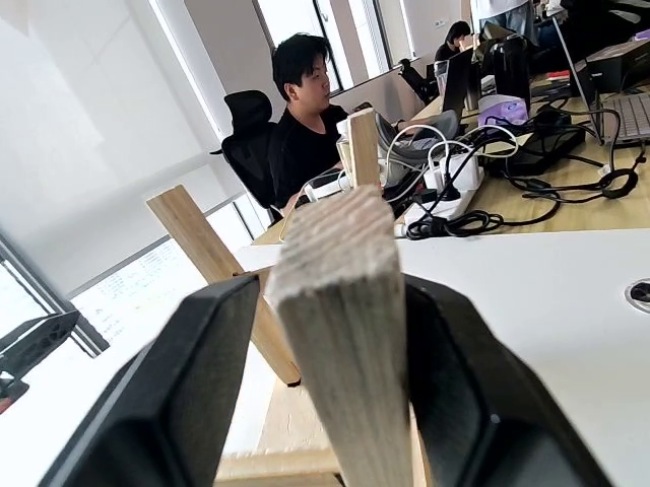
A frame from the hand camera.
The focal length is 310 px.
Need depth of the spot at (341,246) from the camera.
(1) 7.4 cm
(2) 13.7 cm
1
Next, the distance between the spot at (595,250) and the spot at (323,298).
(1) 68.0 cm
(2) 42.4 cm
2
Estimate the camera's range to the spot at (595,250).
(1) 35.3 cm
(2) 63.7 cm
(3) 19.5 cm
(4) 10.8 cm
1
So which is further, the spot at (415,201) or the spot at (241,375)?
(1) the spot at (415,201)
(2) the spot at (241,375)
1
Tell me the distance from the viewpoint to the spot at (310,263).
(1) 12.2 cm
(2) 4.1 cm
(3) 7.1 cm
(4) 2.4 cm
3
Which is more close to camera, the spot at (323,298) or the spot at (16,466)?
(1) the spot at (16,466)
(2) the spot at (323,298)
2
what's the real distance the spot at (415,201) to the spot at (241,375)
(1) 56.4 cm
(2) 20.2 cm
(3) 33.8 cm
1
